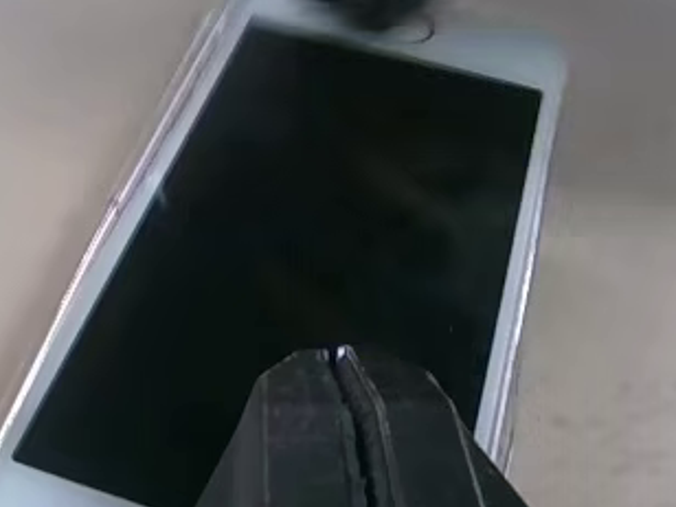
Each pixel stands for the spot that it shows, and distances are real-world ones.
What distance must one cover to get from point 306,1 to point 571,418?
84 mm

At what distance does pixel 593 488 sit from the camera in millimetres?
114

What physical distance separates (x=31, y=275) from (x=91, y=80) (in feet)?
0.139

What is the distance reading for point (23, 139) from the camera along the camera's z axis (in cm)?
13.4

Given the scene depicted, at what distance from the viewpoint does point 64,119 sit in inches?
5.44

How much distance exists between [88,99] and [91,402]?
6.3 cm

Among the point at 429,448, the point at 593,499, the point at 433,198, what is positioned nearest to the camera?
the point at 429,448

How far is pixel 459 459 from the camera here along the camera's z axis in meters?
0.070

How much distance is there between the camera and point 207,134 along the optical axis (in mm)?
137

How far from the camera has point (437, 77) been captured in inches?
5.91

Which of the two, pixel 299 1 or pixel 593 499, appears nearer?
pixel 593 499

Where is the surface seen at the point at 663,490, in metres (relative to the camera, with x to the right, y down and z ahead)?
(0.043, 0.032, 0.116)

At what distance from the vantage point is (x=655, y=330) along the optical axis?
0.135 meters

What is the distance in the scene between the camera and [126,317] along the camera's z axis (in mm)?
106

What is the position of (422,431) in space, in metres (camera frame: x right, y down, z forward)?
(0.007, 0.015, 0.074)

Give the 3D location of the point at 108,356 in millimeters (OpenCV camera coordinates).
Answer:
(-28, 12, 102)

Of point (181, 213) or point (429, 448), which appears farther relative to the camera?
point (181, 213)

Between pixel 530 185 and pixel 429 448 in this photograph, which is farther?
pixel 530 185

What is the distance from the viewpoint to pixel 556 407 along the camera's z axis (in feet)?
0.397

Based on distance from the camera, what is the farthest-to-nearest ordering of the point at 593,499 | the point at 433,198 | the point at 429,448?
the point at 433,198
the point at 593,499
the point at 429,448

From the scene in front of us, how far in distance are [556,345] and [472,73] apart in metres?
0.047

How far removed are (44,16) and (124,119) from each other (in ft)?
0.101
